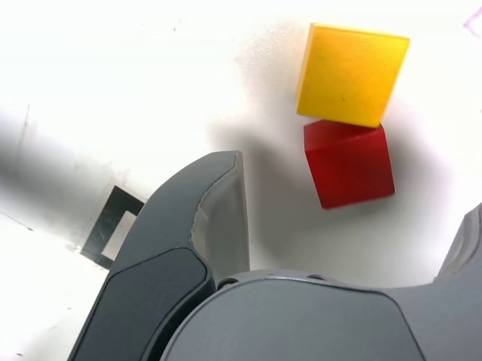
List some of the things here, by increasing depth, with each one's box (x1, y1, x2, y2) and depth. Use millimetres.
1. yellow cube: [297, 23, 410, 127]; 131 mm
2. red cube: [304, 120, 395, 208]; 157 mm

